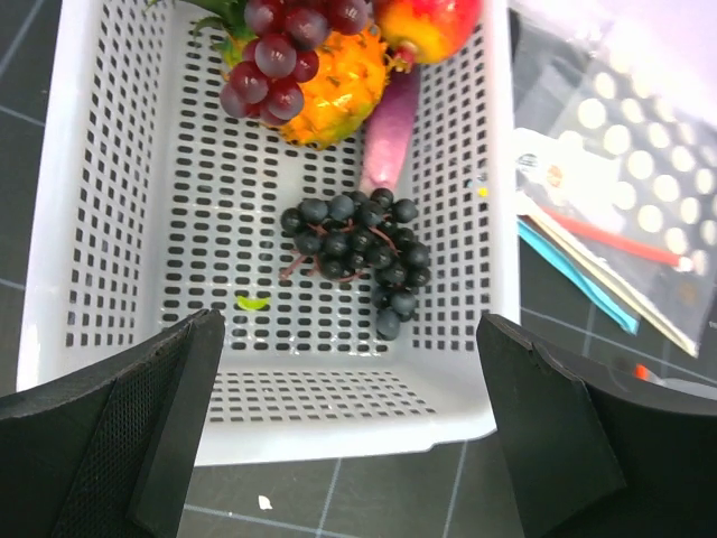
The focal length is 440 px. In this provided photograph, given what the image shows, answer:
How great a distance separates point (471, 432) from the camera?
257mm

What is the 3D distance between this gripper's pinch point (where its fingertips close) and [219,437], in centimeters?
10.9

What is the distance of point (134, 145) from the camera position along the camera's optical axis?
0.904 feet

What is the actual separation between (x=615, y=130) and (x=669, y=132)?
0.266ft

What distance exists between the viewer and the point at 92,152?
0.23 m

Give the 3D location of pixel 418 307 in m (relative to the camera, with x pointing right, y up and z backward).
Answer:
(0.046, -0.028, -0.343)

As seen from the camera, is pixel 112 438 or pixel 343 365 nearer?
pixel 112 438

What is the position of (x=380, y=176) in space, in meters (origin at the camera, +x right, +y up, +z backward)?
(0.016, 0.072, -0.334)

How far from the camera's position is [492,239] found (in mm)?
287

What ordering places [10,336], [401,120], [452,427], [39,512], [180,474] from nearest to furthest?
[39,512], [180,474], [452,427], [10,336], [401,120]

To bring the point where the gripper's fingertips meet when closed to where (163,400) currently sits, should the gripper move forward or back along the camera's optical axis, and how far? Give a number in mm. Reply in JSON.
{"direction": "back", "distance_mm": 45}

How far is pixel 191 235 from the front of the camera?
0.31 metres

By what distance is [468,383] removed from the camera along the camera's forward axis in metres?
0.28

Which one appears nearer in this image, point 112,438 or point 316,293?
point 112,438

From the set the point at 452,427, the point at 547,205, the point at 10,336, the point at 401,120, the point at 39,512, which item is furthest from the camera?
the point at 547,205

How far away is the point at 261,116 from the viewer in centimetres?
24.9

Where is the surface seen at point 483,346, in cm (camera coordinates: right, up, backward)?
(4.0, -2.5, -14.4)

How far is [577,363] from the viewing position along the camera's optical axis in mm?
97

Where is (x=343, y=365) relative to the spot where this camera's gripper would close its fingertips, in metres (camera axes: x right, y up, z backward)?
(-0.009, -0.053, -0.182)

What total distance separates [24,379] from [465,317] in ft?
0.81

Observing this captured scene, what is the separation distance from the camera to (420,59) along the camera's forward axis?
0.31 m

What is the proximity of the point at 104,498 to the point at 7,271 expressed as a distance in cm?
27.3

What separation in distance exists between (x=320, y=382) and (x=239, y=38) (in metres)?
0.22

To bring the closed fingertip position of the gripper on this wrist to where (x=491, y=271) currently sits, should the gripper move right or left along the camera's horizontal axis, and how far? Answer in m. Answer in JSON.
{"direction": "right", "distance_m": 0.089}

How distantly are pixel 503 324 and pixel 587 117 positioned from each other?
16.23 inches

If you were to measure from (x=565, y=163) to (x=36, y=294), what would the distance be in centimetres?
44.1

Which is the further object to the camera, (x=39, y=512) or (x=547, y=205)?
(x=547, y=205)
